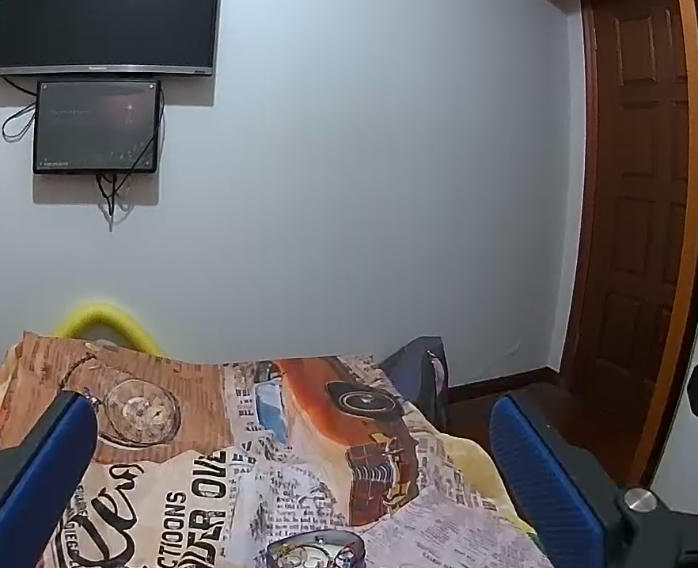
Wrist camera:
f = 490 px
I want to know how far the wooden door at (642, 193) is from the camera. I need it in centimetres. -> 179.4 cm
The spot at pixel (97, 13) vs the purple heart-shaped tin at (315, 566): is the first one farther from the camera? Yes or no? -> yes
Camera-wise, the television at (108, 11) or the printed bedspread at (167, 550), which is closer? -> the printed bedspread
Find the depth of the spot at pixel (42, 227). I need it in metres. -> 1.300 m
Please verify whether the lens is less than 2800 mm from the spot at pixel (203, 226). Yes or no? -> yes
